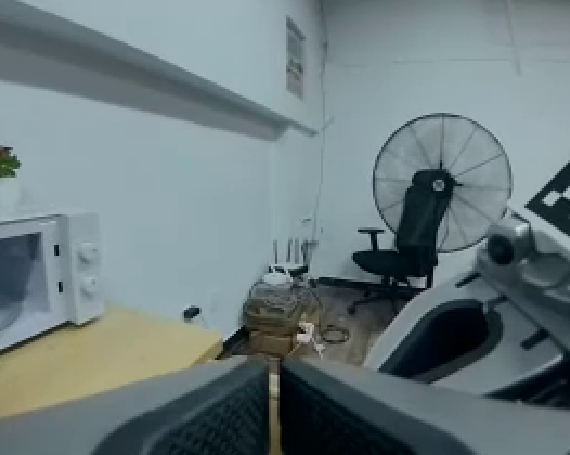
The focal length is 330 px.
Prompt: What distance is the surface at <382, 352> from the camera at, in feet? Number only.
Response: 0.6

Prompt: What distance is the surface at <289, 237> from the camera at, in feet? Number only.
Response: 9.0

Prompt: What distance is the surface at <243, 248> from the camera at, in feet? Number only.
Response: 6.8

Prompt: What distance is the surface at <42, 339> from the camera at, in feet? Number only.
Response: 1.9

